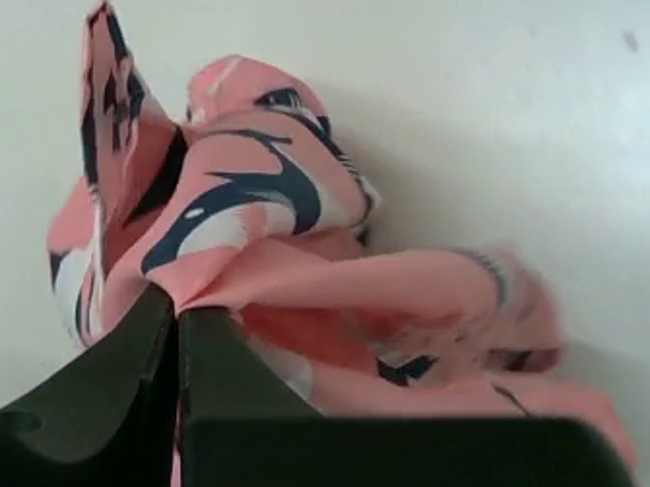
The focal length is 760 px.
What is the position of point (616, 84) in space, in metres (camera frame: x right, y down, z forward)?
(0.162, -0.090, 0.448)

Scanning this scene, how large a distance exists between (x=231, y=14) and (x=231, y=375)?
534 millimetres

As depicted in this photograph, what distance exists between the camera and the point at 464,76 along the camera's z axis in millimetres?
489

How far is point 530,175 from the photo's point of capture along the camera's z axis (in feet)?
1.531

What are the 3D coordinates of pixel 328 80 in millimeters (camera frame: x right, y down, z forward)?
(2, -115, 536)

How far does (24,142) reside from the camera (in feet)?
2.271

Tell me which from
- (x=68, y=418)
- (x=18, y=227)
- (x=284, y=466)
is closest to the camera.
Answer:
(x=284, y=466)

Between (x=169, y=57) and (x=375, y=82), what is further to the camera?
(x=169, y=57)

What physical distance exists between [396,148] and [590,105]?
0.119 meters

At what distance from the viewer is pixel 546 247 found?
46.0cm

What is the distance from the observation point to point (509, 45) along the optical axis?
0.478 meters

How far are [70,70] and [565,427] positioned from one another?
0.698 meters

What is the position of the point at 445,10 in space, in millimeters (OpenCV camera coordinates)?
(77, -152, 499)

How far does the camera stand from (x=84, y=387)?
8.3 centimetres

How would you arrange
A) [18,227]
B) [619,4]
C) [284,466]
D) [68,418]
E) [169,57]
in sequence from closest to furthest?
[284,466] < [68,418] < [619,4] < [169,57] < [18,227]

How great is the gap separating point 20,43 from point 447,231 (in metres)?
0.476

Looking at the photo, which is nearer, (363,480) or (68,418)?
(363,480)

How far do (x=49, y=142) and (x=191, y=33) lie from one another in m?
0.181

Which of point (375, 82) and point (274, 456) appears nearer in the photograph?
point (274, 456)

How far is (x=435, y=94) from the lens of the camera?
49.9 centimetres

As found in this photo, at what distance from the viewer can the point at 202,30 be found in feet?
1.954

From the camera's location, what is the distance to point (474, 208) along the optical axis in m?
0.481
